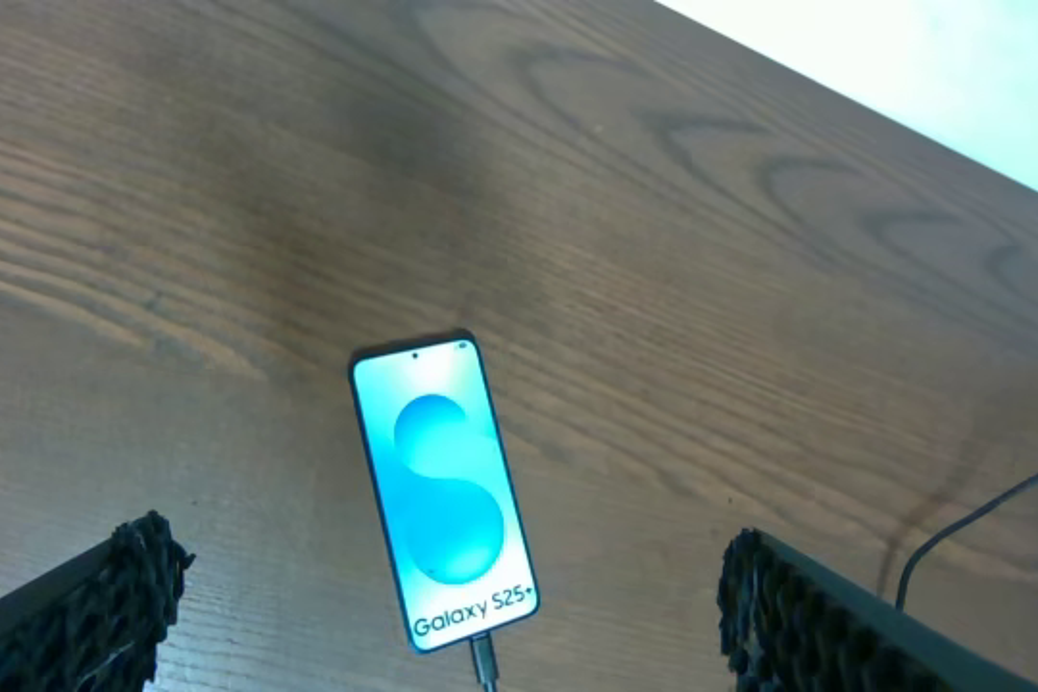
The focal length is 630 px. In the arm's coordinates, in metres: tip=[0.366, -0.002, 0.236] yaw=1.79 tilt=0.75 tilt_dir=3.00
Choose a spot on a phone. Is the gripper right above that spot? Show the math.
Phone: at (443, 489)
Spot straight below the gripper: (298, 514)
Error right in the image: about 0.074 m
Error up in the image: about 0.014 m
Image right, in the arm's axes = (cos(yaw), sin(yaw)) = (cos(1.79), sin(1.79)) = (-0.217, 0.976)
Image up, in the arm's axes = (-sin(yaw), cos(yaw)) = (-0.976, -0.217)
Move = error right * image right + error up * image up = 0.074 * (-0.217, 0.976) + 0.014 * (-0.976, -0.217) = (-0.030, 0.069) m
Target = tip + move = (0.366, -0.002) + (-0.030, 0.069) = (0.336, 0.067) m
Distance to move = sqrt((-0.030)^2 + 0.069^2) = 0.075 m
Lined up (within 0.02 m)? 0.075 >= 0.02, so no
